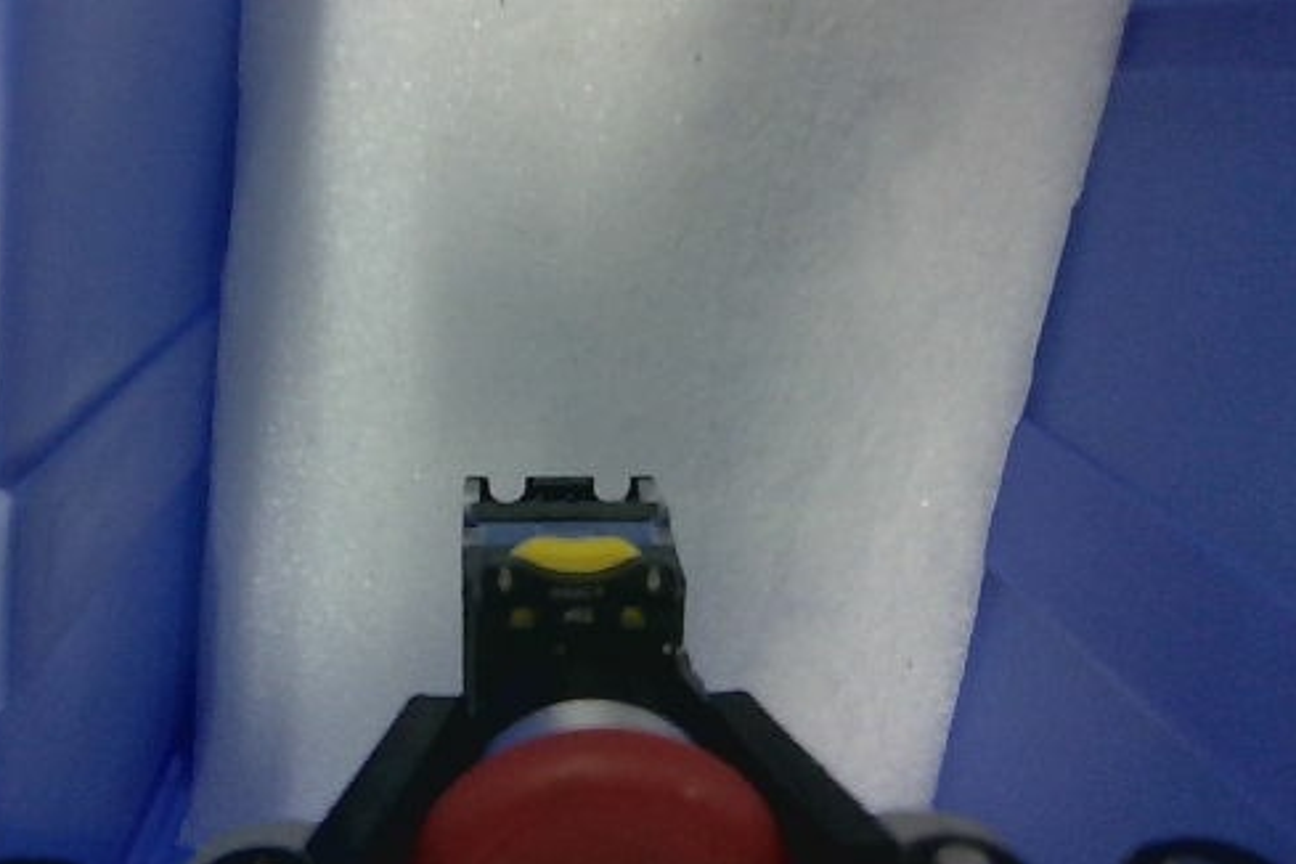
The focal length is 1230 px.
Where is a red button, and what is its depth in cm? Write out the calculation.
Position in the image: (587, 838)
Endpoints: (420, 841), (780, 841)
Span in pixels = 780 - 420 = 360 px
Real span ≈ 3.5 cm
Distance from the camera = focal length × real span / span in pixels = 1230 × 3.5 / 360 = 12.0 cm
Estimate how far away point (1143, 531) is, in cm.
21.2
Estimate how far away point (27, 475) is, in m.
0.156
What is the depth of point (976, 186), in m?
0.244
